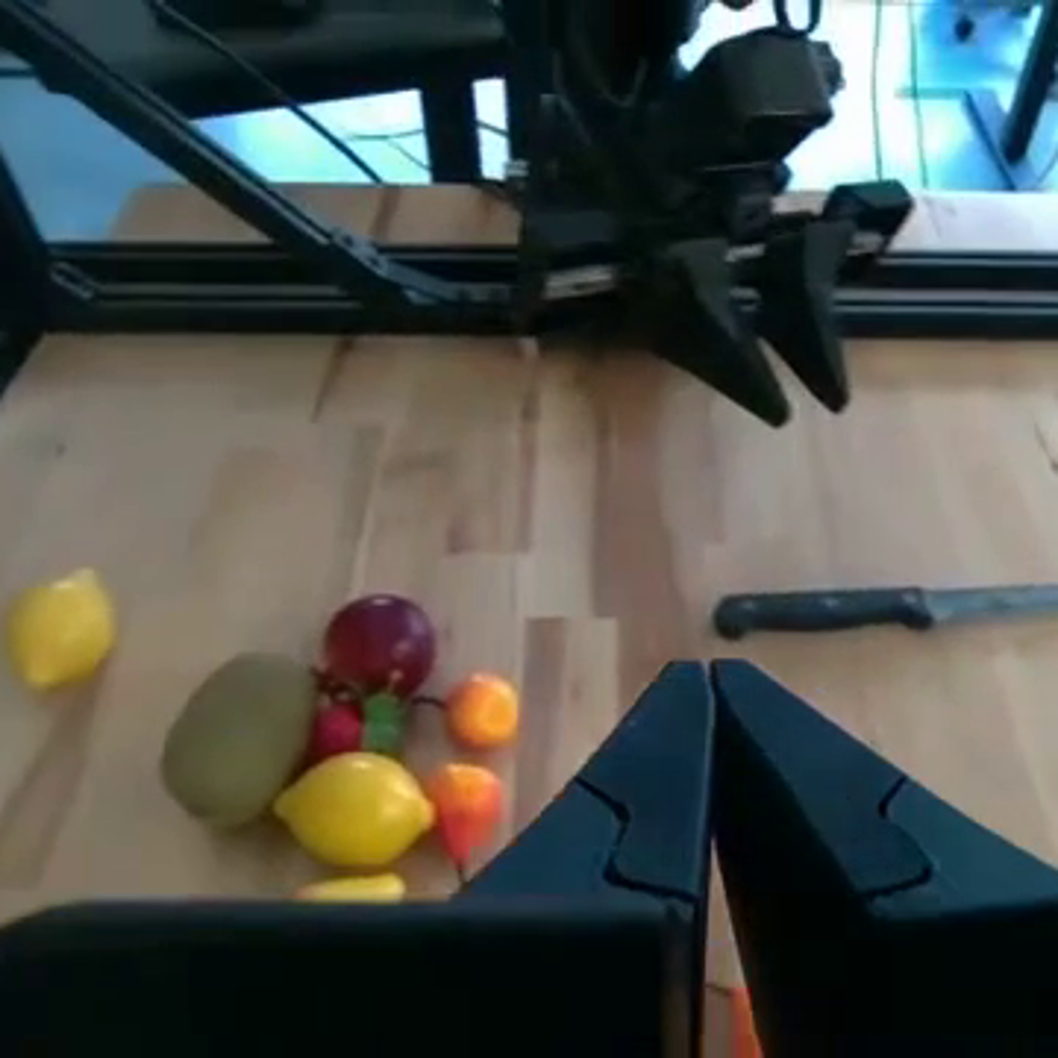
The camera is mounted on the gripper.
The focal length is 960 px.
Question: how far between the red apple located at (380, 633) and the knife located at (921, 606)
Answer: Around 25.1 cm.

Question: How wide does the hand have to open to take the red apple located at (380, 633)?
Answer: Around 4.5 cm.

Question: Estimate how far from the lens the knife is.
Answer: Around 45.6 cm.

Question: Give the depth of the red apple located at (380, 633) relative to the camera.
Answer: Around 39.9 cm.

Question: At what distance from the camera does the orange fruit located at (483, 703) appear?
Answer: Around 39.7 cm.

